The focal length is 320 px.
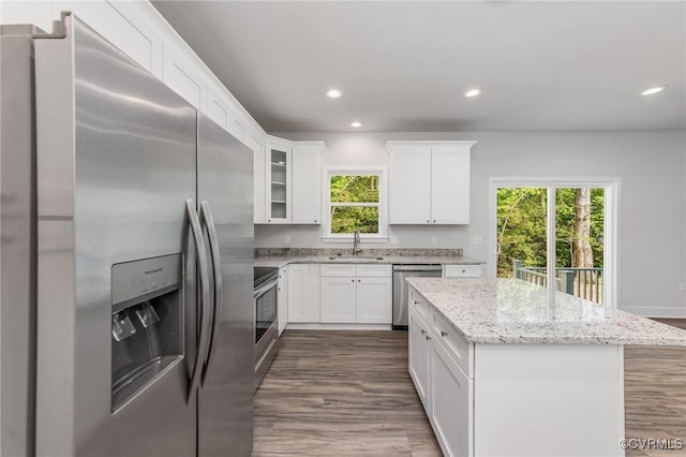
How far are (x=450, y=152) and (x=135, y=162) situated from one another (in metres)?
4.09

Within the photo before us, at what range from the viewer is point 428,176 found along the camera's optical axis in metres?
4.29

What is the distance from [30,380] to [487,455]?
1.55m

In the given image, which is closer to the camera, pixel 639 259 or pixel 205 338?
pixel 205 338

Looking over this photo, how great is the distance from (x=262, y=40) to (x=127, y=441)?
248 cm

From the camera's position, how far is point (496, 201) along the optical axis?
4746mm

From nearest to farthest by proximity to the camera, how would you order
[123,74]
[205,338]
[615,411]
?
[123,74] < [205,338] < [615,411]

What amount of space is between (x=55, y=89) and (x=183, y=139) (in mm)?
371

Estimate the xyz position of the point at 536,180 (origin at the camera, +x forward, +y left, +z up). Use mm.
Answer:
(4699, -2802, 691)

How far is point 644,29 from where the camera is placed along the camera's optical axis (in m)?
2.27

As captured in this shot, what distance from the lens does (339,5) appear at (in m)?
2.01

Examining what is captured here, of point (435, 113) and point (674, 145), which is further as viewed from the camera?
point (674, 145)

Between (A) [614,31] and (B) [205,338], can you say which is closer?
(B) [205,338]

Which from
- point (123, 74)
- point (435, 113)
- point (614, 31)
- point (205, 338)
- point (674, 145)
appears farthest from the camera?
point (674, 145)

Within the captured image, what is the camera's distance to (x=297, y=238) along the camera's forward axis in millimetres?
4691

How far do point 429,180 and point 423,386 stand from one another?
9.14 ft

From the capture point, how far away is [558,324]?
1.42 m

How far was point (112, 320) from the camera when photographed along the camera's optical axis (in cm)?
69

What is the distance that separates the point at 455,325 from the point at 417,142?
324 centimetres

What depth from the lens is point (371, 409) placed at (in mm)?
2258

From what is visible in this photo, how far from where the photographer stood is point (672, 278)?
4.63 metres

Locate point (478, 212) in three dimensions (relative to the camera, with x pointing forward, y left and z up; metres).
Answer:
(4.68, -1.96, 0.22)

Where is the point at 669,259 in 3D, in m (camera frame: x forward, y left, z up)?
(4.64, -4.66, -0.44)
